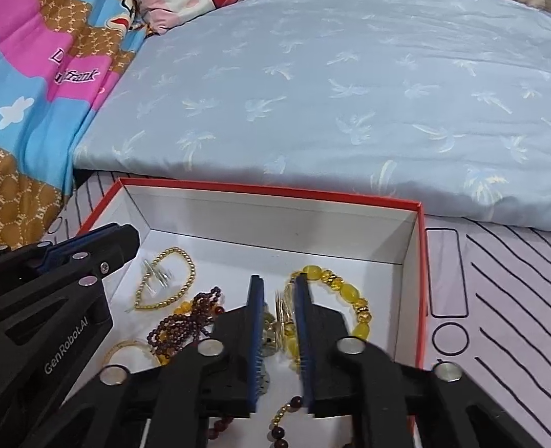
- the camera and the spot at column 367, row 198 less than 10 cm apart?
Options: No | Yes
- No
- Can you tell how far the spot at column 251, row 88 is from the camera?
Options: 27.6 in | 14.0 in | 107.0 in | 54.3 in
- 14.0 in
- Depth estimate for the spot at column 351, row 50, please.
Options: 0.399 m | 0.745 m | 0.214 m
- 0.399 m
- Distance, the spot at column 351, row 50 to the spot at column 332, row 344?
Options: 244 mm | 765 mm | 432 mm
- 432 mm
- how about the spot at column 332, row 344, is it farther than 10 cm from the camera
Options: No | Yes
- No
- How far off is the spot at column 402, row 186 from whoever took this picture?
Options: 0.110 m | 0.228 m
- 0.228 m
